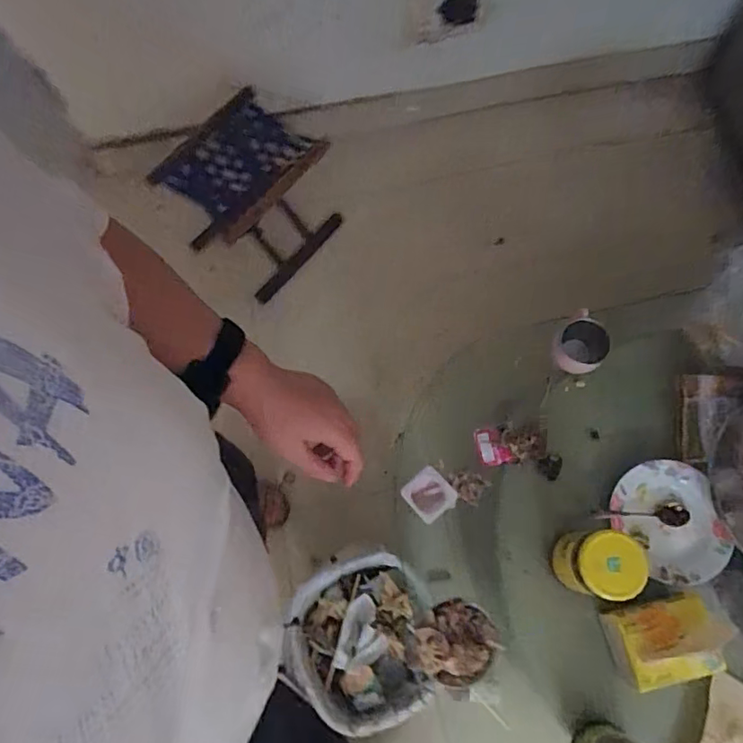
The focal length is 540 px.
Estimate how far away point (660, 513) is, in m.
0.793
